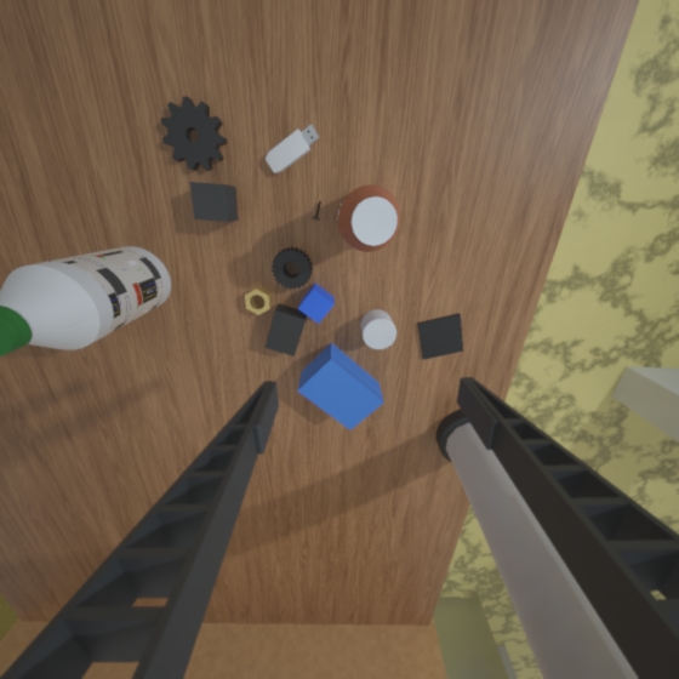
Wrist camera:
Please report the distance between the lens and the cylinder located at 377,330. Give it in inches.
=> Approx. 12.4 inches.
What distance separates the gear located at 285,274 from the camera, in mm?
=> Approx. 304 millimeters.
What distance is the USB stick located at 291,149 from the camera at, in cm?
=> Approx. 26.5 centimeters.
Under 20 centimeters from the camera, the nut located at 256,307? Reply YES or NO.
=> NO.
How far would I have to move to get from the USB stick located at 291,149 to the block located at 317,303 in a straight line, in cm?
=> Approx. 14.2 centimeters.
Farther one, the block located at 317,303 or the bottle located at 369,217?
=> The block.
